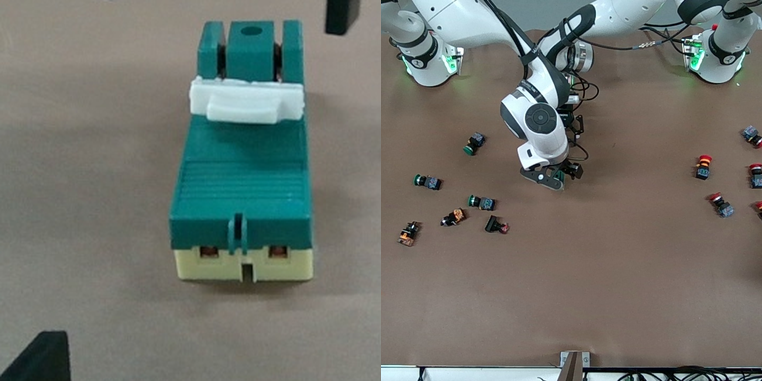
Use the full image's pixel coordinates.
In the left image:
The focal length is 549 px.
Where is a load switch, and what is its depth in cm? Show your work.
Position in the image: (243, 167)
Endpoints: (184, 150), (308, 150)
Apparent span = 308 − 184 = 124 px
True span ≈ 4.2 cm
Depth = focal length × true span / apparent span = 549 × 4.2 / 124 = 18.6 cm
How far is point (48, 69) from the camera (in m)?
0.301
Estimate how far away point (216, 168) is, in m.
0.178
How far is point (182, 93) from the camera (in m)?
0.276
